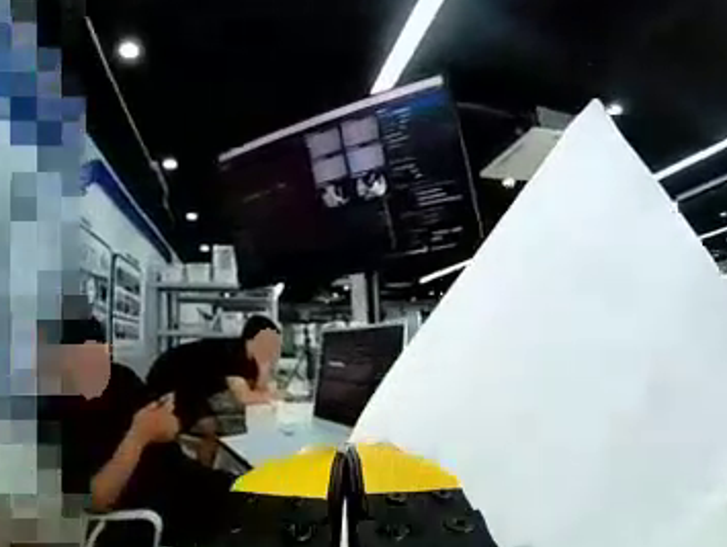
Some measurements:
Check whether the distance from the camera to the spot at pixel 484,119 is below 5 m.

Yes.

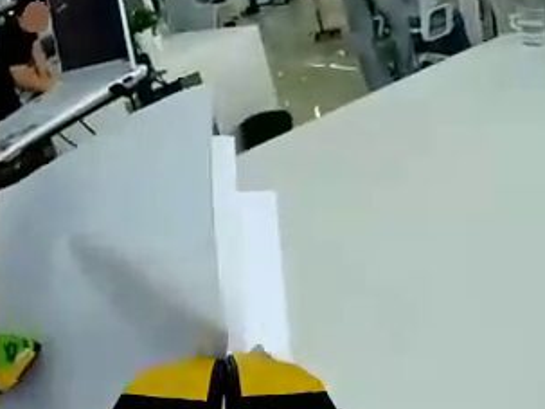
Check whether the distance from the camera to the spot at pixel 509,72 is below 1 m.

Yes.

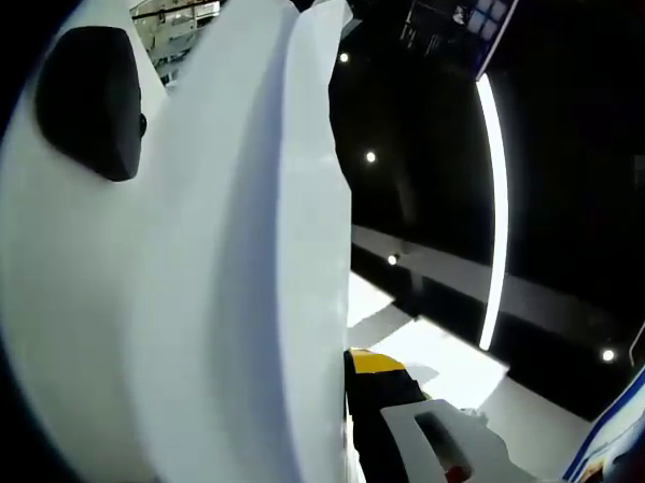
Check whether the distance from the camera to the spot at pixel 332,93 is below 7.7 m.

Yes.

